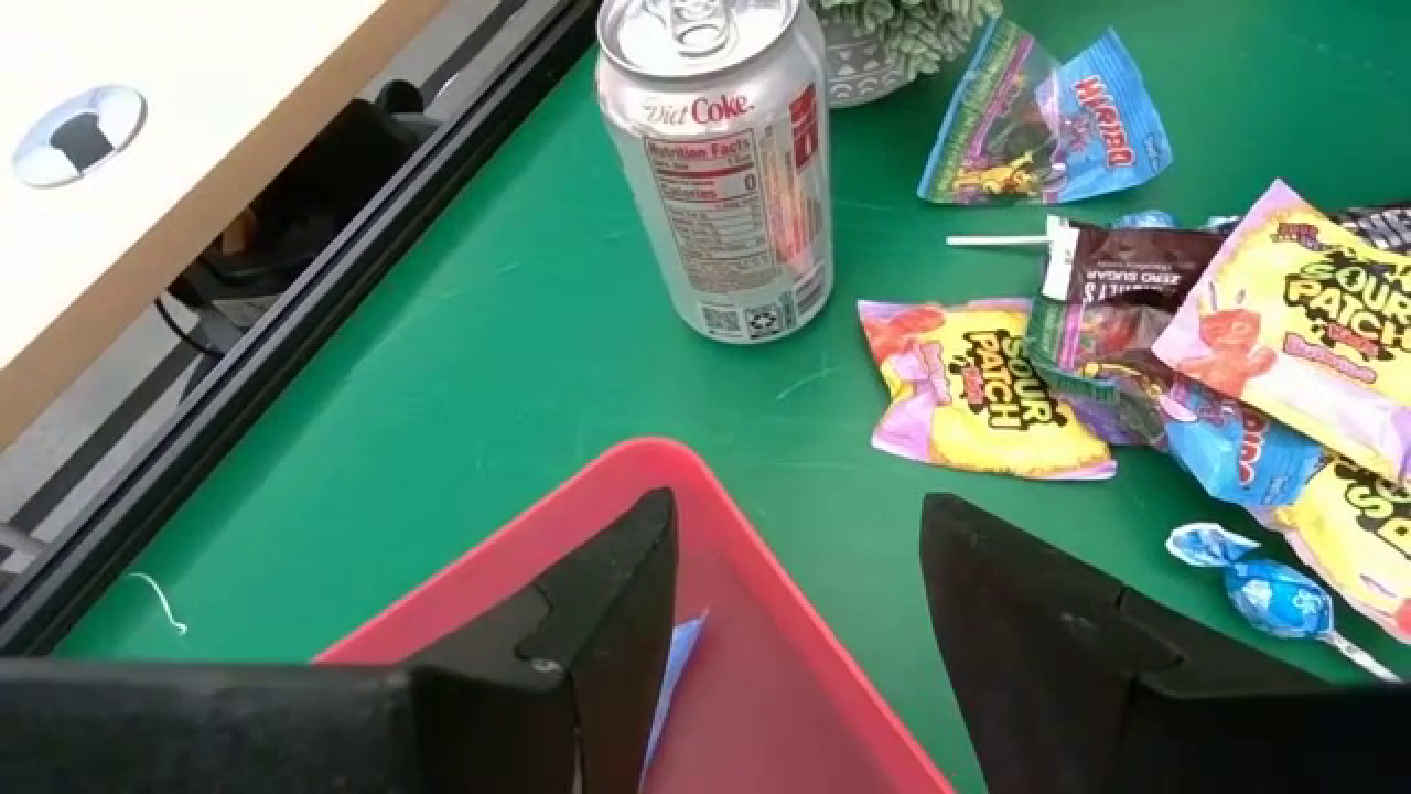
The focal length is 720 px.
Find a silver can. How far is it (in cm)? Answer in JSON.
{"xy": [715, 164], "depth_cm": 19.2}
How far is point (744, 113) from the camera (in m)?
0.182
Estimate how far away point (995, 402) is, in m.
0.236
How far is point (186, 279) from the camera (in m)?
0.838
